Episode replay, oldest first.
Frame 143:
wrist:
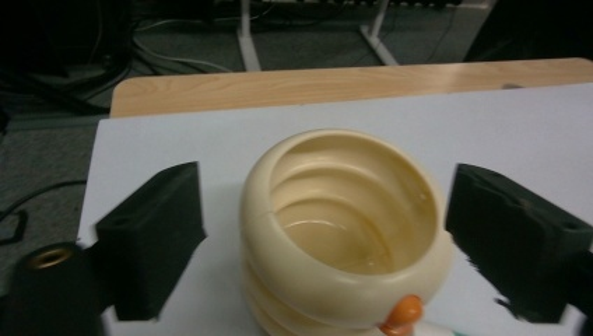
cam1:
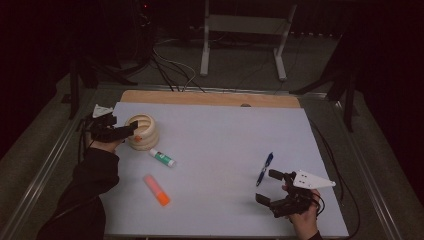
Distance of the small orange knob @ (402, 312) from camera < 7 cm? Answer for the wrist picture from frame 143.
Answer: no
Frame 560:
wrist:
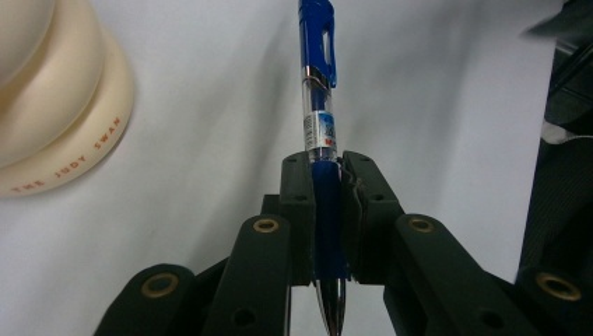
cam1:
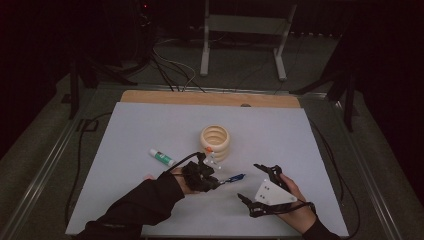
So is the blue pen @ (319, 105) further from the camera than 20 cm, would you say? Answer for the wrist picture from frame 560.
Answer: no
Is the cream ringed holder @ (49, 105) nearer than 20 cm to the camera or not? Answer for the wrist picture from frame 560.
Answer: yes
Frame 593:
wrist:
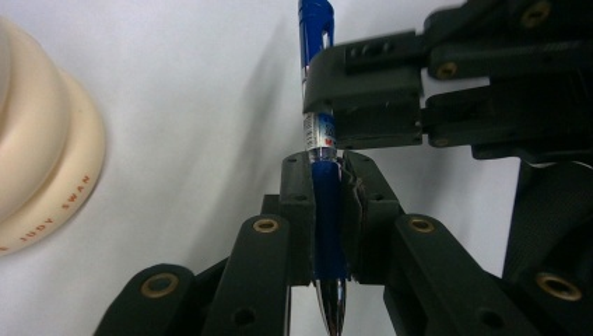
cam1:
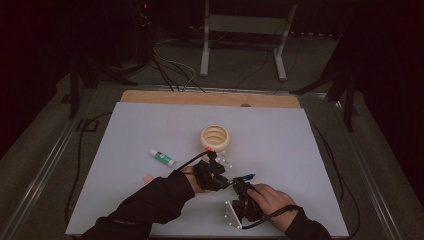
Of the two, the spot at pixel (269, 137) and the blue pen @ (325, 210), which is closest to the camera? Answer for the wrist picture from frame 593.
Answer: the blue pen @ (325, 210)
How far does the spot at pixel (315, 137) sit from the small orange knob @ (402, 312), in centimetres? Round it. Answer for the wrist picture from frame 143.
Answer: 9 cm
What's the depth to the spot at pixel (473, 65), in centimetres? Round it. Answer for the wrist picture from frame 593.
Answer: 9 cm
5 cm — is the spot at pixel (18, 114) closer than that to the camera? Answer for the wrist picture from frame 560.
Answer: no
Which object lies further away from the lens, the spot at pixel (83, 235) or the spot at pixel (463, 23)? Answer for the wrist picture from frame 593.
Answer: the spot at pixel (83, 235)
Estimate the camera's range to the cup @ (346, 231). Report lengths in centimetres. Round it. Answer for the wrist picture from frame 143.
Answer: 21 cm
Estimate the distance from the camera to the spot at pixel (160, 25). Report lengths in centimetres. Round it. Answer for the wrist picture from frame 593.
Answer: 19 cm
